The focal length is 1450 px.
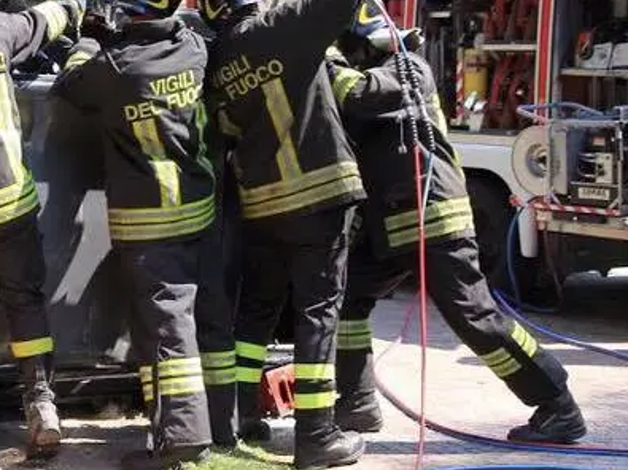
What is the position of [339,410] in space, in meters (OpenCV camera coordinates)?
(0.10, 0.69, 5.89)

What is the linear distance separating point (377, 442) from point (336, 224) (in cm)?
101

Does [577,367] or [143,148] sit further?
[577,367]

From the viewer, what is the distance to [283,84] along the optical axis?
5.24 m

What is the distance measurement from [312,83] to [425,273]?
32.9 inches

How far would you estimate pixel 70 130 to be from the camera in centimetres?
542

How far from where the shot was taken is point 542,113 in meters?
8.74

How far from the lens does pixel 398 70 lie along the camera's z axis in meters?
5.63

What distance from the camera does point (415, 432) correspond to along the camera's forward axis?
239 inches

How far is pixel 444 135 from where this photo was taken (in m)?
5.86

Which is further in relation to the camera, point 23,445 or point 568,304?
point 568,304

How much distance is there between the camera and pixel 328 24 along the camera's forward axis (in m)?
5.10

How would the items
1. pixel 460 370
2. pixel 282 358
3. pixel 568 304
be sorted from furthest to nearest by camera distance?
pixel 568 304 > pixel 460 370 > pixel 282 358

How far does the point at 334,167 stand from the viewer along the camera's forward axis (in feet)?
17.3

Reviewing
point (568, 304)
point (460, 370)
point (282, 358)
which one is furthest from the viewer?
point (568, 304)

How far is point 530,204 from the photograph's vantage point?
8.66 metres

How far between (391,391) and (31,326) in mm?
2174

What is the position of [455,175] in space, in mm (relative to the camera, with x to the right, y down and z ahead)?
(542, -233, 5715)

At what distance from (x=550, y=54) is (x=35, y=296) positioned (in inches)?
179

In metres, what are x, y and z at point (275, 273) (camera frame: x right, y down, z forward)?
(-0.15, 0.15, 5.53)

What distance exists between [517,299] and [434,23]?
196cm

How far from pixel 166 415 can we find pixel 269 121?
1116 millimetres

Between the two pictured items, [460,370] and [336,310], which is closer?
[336,310]
